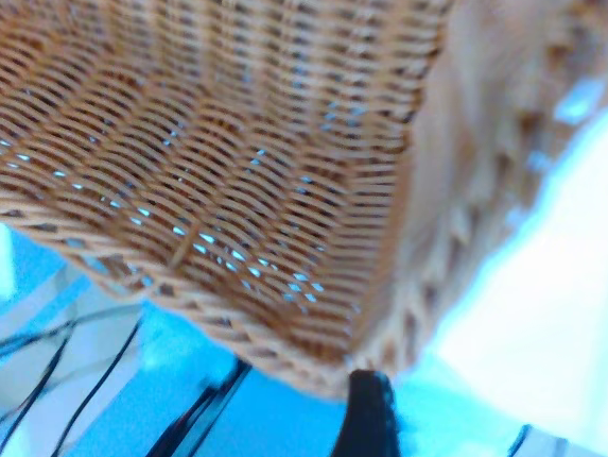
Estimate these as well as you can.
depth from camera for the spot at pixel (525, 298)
I'd say 345 mm.
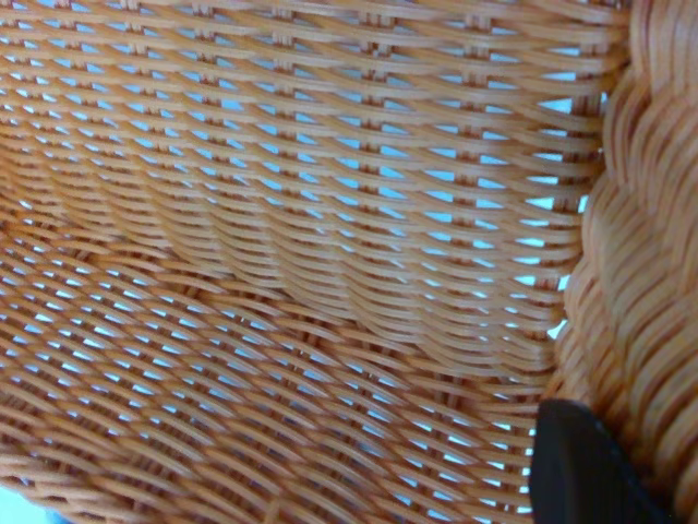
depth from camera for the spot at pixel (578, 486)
I'd say 94 mm.
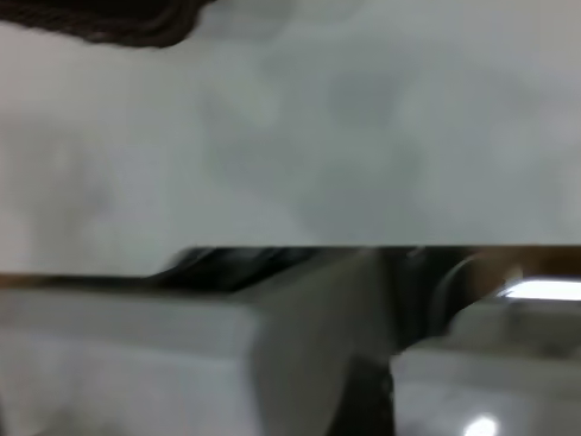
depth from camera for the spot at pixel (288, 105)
I'd say 479 mm.
